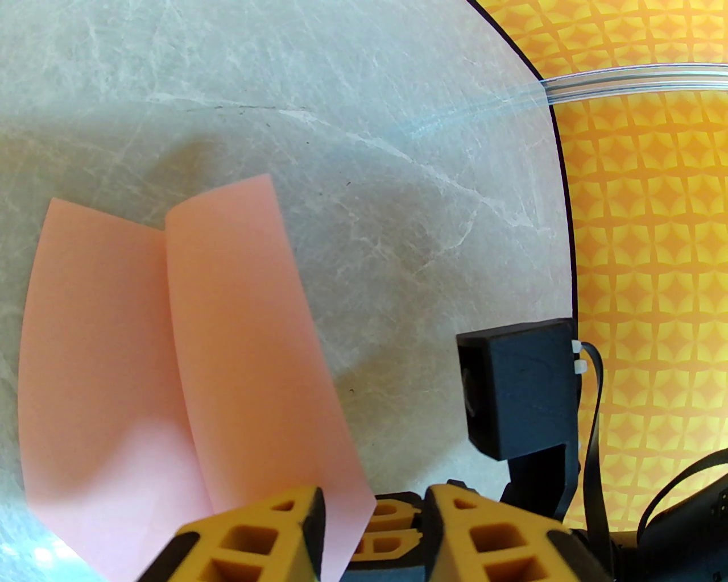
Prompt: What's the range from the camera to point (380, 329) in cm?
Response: 18.5 centimeters

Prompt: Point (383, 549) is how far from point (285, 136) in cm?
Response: 16.2 centimeters

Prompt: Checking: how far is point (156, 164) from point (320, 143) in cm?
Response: 7.6 centimeters

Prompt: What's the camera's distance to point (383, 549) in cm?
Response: 11.4 centimeters

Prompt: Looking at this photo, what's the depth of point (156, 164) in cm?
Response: 10.6 centimeters

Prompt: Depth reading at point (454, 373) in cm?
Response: 23.5 centimeters

